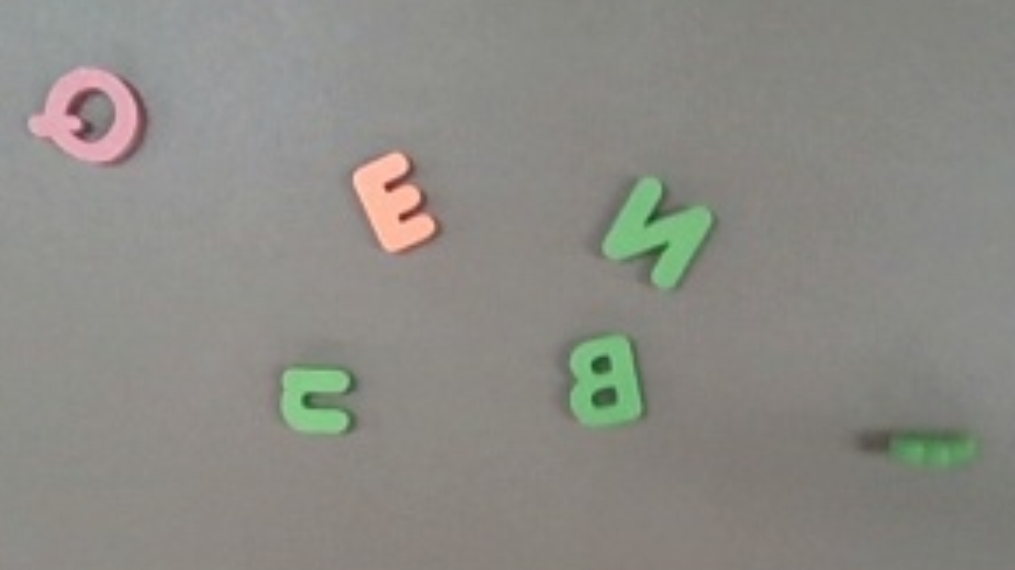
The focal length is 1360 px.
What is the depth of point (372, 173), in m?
0.482
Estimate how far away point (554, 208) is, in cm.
49.0
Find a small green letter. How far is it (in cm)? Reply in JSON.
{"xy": [607, 382], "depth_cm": 49.4}
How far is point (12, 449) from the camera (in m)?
0.509
